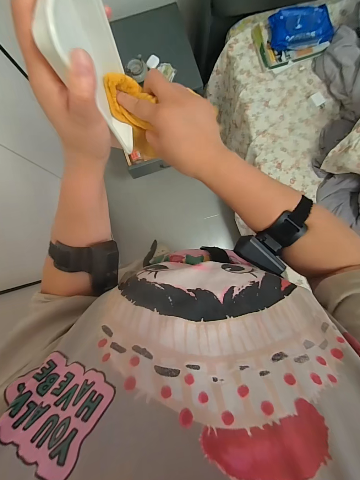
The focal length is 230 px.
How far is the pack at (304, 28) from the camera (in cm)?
90.2
